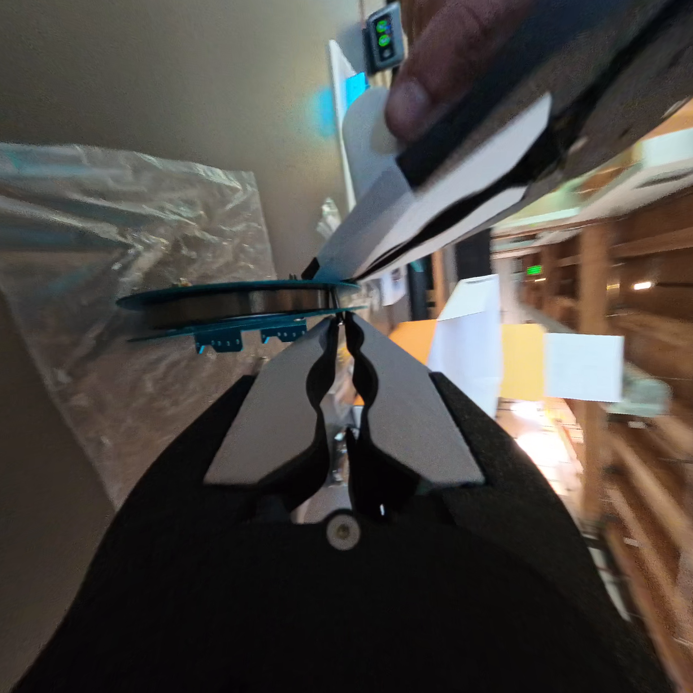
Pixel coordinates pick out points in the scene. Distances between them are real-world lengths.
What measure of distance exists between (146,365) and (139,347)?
0.011 metres

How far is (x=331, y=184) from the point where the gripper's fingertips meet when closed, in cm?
29.7

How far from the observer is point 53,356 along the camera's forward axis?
131 millimetres

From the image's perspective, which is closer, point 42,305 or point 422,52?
point 422,52

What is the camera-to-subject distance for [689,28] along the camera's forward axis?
7.0 cm

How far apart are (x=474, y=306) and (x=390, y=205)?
1.868 ft

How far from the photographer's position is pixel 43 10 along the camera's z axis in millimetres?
131

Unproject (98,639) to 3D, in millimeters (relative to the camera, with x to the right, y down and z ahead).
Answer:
(-34, 40, 40)

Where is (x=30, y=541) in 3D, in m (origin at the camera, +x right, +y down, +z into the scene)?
(-0.134, 0.082, 0.123)

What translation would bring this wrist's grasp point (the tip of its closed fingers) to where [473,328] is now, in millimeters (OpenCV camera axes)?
(381, -37, 716)

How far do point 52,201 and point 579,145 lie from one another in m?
0.217

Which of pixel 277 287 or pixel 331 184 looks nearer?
pixel 277 287

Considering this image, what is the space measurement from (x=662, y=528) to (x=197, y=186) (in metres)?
7.191

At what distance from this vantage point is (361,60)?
48.9cm

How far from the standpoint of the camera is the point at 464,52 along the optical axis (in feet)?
0.278

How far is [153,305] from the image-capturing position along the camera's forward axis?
108 mm

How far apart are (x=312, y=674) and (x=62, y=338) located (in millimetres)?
165

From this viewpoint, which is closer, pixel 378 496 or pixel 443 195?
pixel 378 496

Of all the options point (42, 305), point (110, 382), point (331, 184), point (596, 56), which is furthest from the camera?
point (331, 184)

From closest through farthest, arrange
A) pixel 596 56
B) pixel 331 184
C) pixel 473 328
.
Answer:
pixel 596 56 → pixel 331 184 → pixel 473 328

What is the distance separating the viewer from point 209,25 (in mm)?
212

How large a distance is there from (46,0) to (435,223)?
20.3cm

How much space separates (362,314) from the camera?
435 mm

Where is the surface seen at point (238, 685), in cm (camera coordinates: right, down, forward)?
(-1.4, 4.3, 3.7)

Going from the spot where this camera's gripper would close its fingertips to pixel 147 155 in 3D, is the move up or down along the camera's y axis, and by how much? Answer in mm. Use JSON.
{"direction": "up", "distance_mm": 96}

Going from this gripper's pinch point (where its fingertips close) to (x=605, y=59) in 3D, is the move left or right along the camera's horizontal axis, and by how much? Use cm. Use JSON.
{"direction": "right", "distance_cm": 6.5}

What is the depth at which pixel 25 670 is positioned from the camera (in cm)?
12.1
